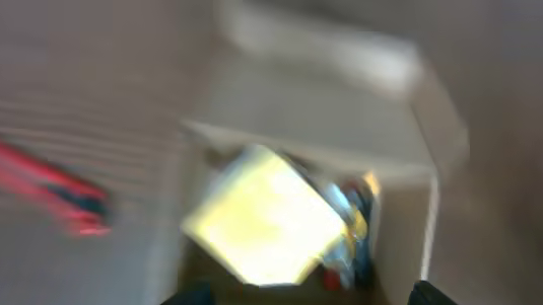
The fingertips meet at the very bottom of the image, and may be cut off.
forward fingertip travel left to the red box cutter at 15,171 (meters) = 0.187
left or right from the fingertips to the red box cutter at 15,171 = left
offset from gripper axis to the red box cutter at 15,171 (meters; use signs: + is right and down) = [-0.256, 0.044]
